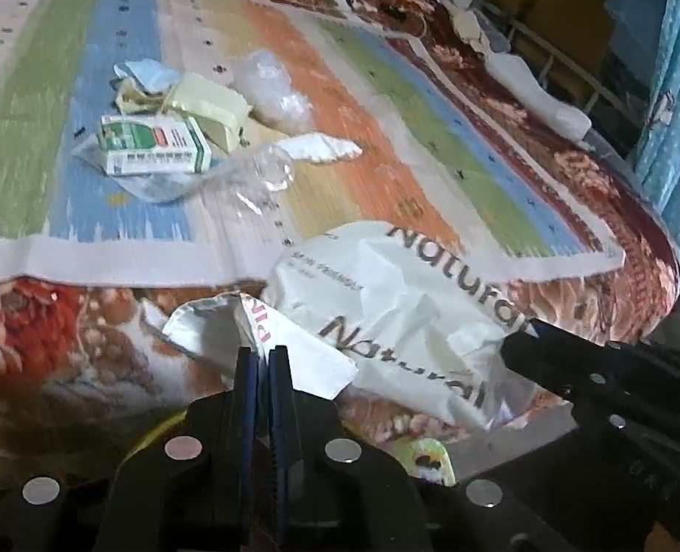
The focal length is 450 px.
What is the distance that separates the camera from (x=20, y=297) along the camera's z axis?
0.250 m

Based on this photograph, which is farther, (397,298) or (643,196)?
(643,196)

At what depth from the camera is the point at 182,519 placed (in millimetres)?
66

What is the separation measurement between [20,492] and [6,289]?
259mm

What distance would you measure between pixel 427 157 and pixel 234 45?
0.368 m

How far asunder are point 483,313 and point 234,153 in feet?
1.133

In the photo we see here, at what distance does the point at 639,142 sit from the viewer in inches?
36.41

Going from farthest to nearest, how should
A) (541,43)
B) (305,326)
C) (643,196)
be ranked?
(541,43), (643,196), (305,326)

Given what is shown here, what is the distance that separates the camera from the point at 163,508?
62mm

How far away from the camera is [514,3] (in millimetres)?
1241

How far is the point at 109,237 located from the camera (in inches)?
12.39

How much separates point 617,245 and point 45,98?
2.997 ft

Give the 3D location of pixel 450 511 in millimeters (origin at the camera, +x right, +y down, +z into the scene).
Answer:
(21, 41, 70)

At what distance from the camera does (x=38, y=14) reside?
526mm

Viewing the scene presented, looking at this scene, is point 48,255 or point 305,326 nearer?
point 305,326

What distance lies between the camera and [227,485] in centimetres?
7.2

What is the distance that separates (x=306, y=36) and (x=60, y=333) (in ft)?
2.689

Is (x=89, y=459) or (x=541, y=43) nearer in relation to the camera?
(x=89, y=459)

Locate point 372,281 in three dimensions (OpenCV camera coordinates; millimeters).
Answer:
(16, 3, 220)

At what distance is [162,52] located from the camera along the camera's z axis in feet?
1.848

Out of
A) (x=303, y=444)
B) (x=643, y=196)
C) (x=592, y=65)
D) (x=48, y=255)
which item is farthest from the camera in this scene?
(x=592, y=65)

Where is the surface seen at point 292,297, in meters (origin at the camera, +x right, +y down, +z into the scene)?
(-0.022, 0.010, 0.214)

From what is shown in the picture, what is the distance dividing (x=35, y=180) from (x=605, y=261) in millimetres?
790
